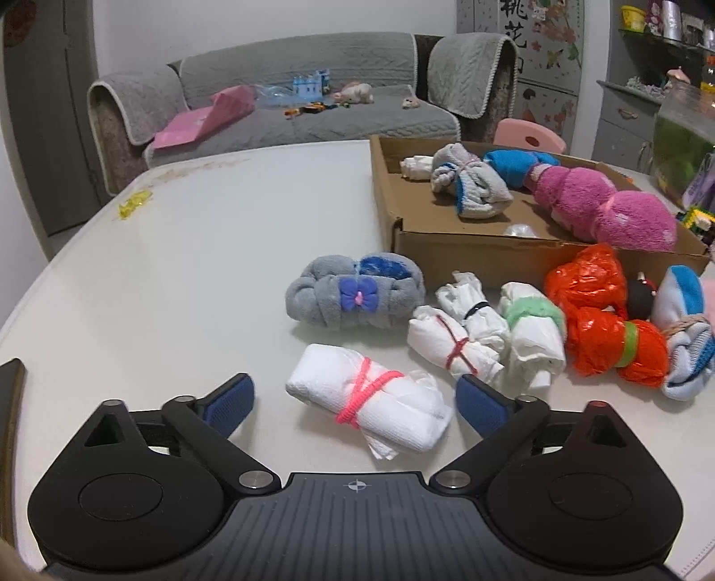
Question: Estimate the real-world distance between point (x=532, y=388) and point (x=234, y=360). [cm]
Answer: 15.4 centimeters

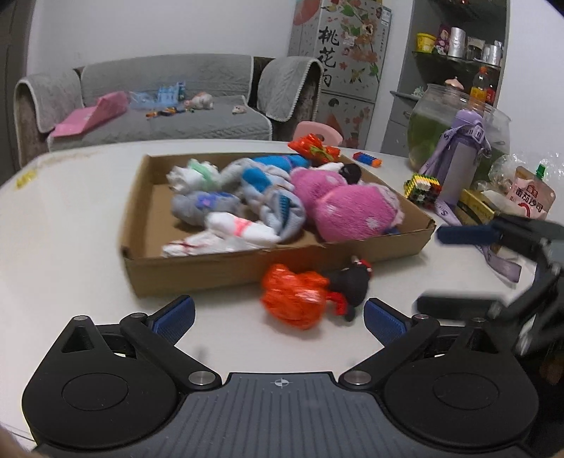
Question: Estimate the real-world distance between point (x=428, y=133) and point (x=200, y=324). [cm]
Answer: 63.4 centimeters

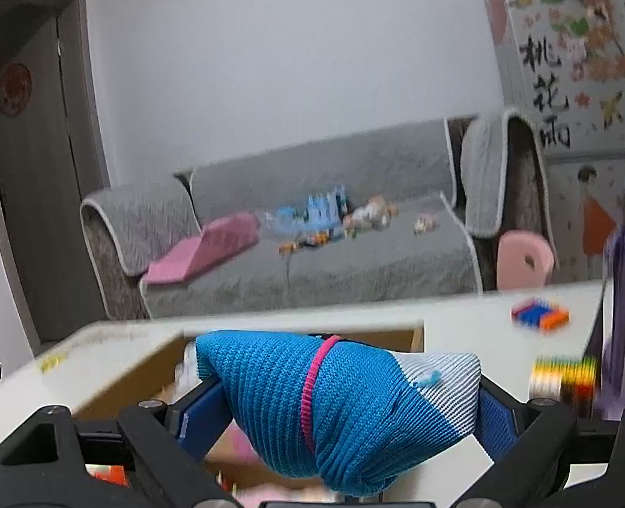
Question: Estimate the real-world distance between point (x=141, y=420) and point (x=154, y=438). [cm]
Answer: 1.0 centimeters

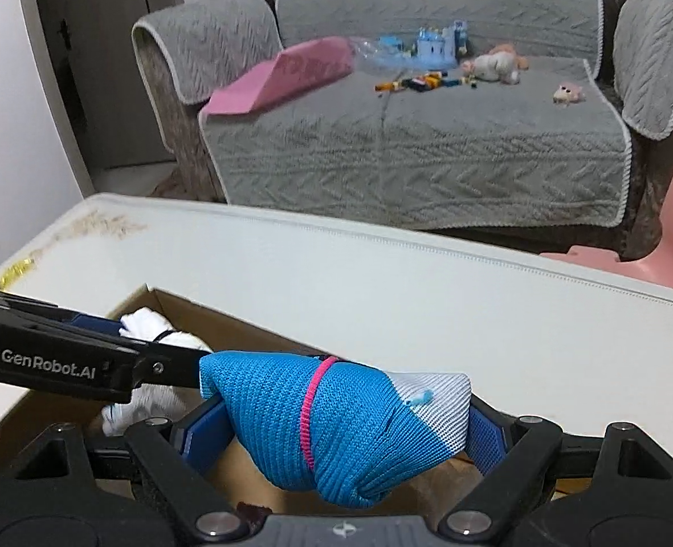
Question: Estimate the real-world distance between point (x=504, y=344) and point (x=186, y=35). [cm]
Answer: 124.5 centimeters

